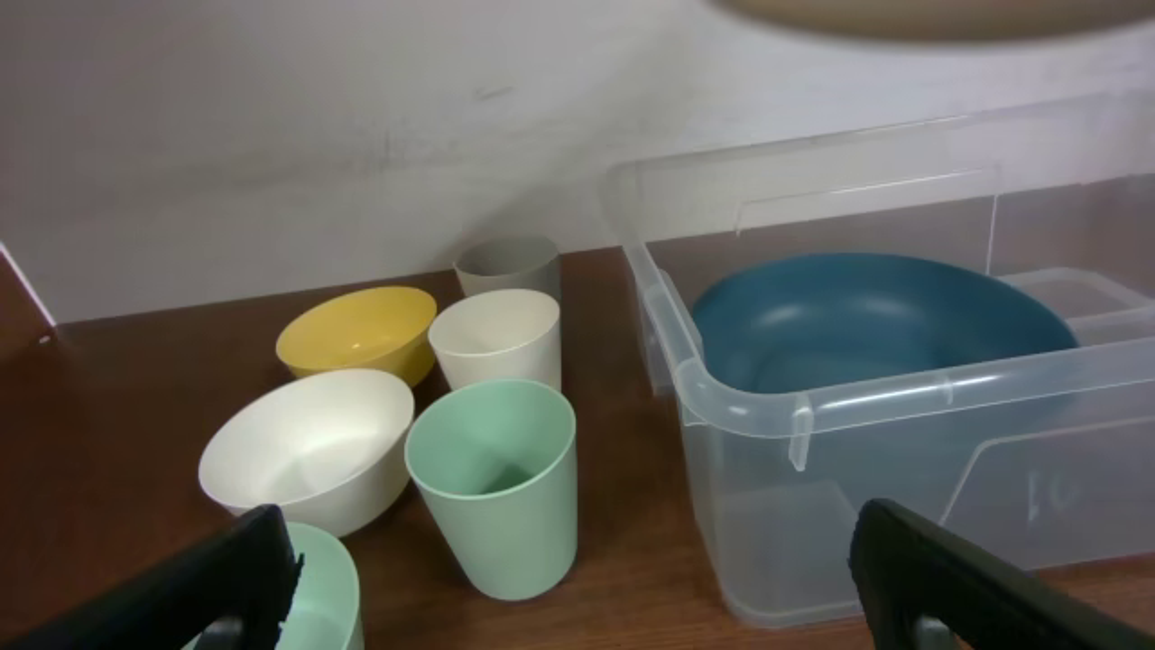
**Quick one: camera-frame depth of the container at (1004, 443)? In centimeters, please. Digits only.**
18.9

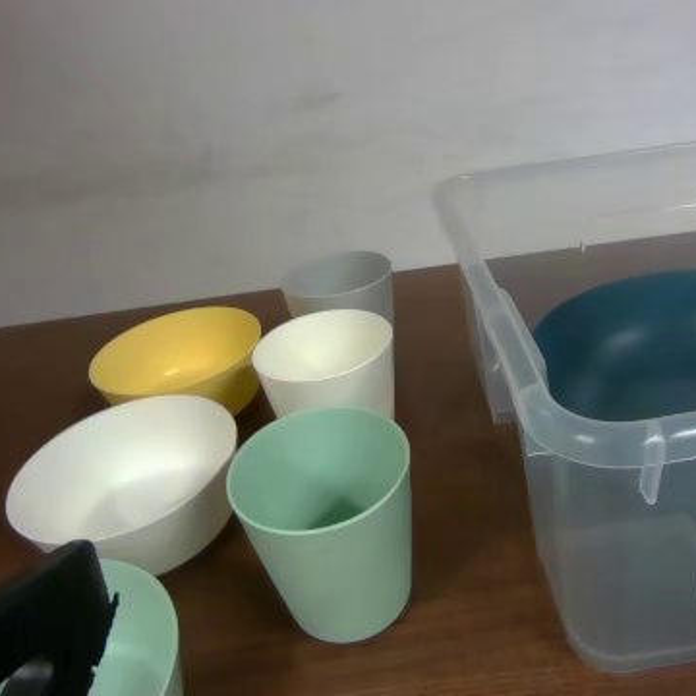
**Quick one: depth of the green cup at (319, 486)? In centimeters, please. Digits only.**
29.7

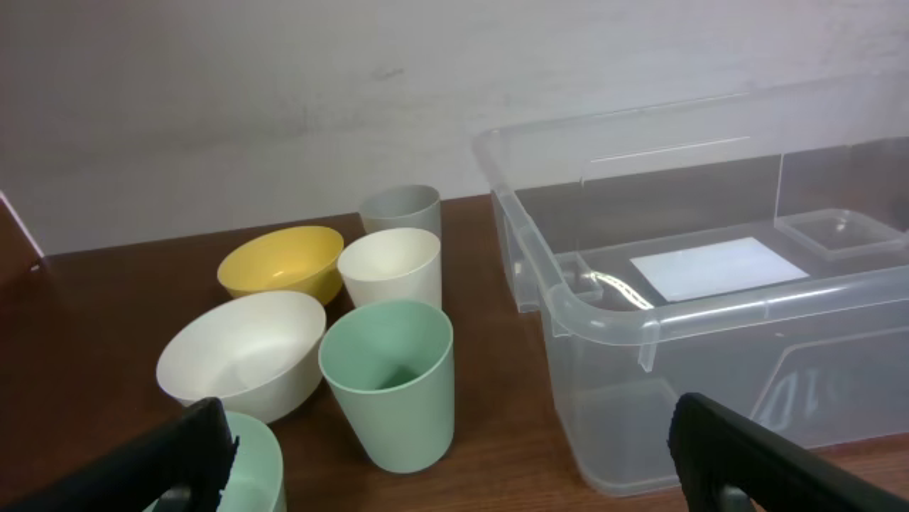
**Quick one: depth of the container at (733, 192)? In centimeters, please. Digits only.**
43.9

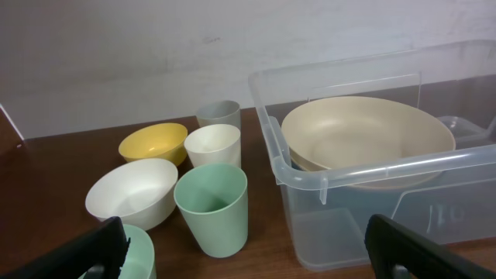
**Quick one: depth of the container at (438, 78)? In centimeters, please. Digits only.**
41.9

